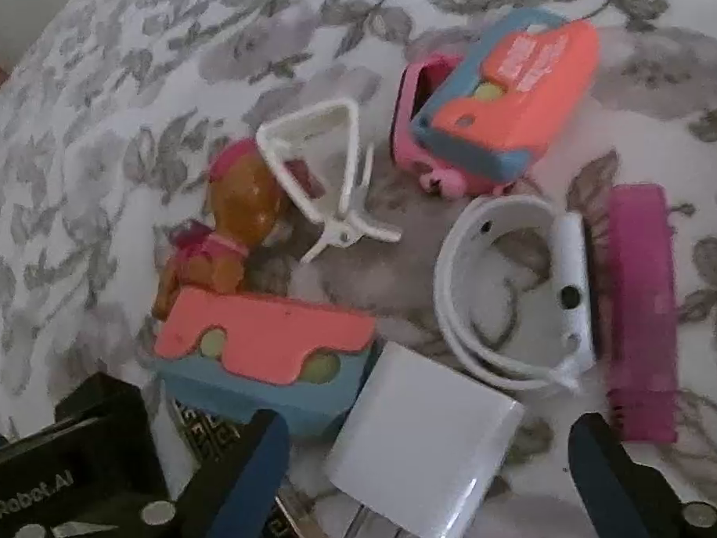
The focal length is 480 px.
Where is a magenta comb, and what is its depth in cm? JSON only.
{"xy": [639, 240], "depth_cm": 14.0}
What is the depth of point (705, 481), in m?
0.117
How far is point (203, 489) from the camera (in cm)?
7.7
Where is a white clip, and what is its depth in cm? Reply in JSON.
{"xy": [313, 133], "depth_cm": 13.9}
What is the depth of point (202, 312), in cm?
14.7
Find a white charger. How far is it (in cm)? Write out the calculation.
Location: (422, 445)
Endpoints: (352, 410), (491, 481)
Apparent size = √((491 − 352)² + (481 − 410)²) = 156 px
Physical size ≈ 4.1 cm
Depth = focal length × physical size / apparent size = 480 × 4.1 / 156 = 12.6 cm
